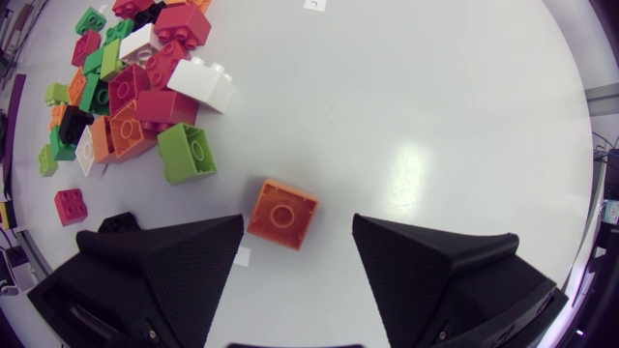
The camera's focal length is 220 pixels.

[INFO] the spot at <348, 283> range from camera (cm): 14.0
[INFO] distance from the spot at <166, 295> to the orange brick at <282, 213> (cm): 8.2
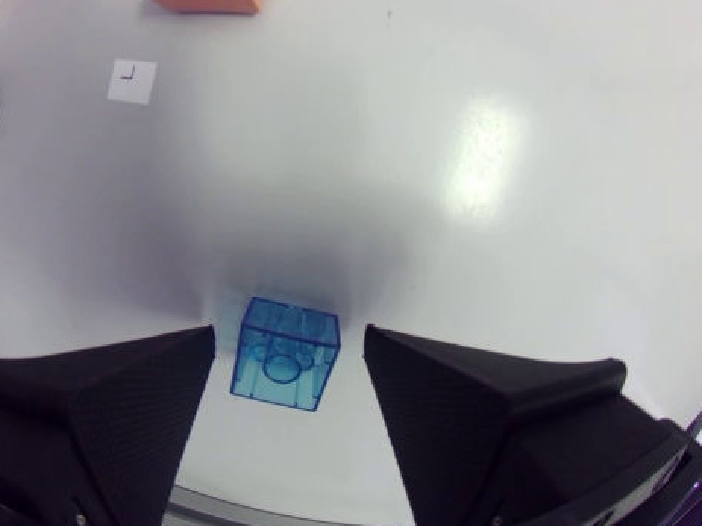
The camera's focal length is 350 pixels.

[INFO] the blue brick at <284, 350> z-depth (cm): 10.6
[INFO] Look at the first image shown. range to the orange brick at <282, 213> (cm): 12.0
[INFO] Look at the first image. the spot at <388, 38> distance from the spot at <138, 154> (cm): 20.8
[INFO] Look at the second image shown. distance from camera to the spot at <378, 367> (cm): 11.0
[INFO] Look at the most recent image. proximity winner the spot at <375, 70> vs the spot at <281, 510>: spot at <375, 70>
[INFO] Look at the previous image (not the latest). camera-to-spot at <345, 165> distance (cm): 13.9
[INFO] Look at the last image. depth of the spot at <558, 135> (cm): 10.8
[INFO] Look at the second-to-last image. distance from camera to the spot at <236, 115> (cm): 13.9
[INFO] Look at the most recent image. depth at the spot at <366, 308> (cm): 12.7
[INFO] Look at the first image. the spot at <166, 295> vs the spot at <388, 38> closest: spot at <166, 295>
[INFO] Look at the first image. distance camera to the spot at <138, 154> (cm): 13.4
